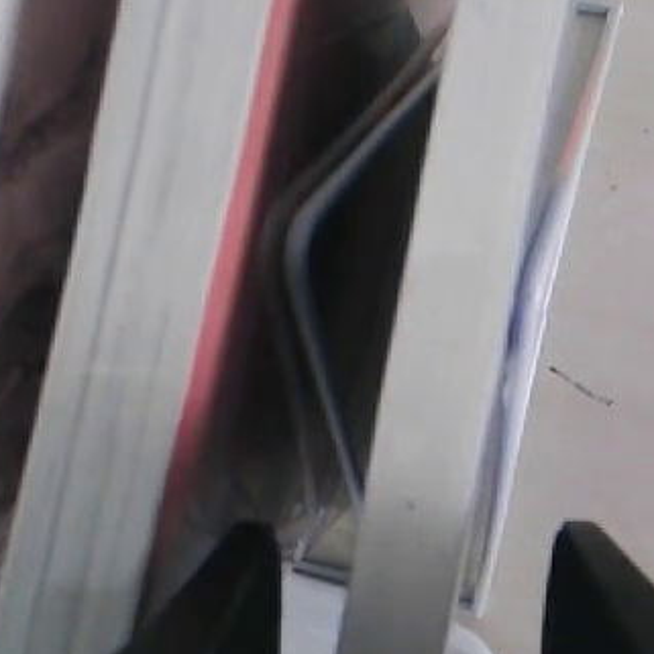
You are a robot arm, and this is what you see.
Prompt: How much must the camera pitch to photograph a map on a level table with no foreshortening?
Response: 15°

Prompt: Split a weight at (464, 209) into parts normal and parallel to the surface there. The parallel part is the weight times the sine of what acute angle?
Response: 1°

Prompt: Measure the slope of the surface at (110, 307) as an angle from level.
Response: 4°

